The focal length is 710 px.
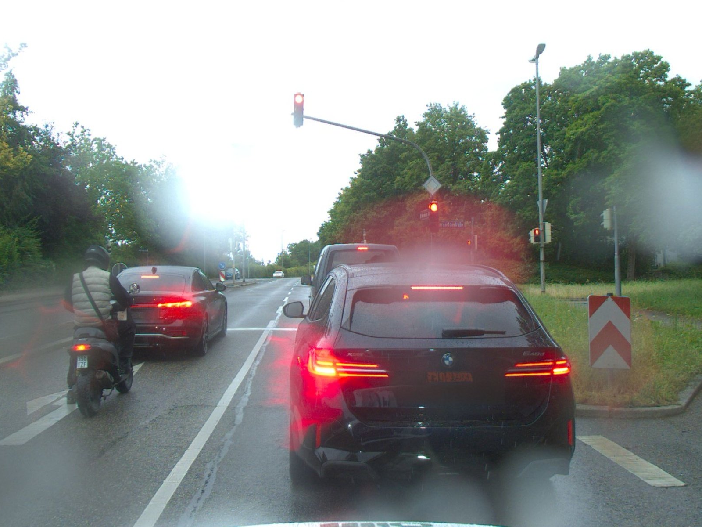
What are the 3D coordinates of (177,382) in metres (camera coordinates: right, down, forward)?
(-2.25, 1.47, 9.16)

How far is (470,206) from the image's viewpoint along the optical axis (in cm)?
6009

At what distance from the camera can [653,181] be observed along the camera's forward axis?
19.5 m

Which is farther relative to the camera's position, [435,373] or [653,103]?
[653,103]

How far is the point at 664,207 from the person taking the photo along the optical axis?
22.8 m

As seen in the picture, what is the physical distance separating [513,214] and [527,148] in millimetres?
4532

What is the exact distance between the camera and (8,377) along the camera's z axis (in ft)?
31.1

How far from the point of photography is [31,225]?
39.2m

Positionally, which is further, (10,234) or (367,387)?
(10,234)

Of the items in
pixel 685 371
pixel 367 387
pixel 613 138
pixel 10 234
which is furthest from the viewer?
pixel 613 138

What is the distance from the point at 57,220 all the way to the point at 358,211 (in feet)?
118

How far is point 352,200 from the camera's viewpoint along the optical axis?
72146 mm

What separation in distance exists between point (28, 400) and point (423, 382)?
5.65 metres

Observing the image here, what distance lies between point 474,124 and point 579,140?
1647 centimetres

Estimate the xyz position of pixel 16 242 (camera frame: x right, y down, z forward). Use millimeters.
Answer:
(-16100, -980, 33774)

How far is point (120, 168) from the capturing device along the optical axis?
231ft

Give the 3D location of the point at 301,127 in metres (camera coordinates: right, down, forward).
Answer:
(-1.35, -3.53, 19.20)

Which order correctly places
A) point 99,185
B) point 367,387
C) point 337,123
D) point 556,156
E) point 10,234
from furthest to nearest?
point 99,185, point 556,156, point 10,234, point 337,123, point 367,387

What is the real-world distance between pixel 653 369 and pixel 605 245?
147ft

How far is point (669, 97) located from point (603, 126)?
4.52m

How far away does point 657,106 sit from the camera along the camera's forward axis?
4646 cm

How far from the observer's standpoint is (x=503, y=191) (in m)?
49.2

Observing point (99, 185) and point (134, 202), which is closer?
point (99, 185)
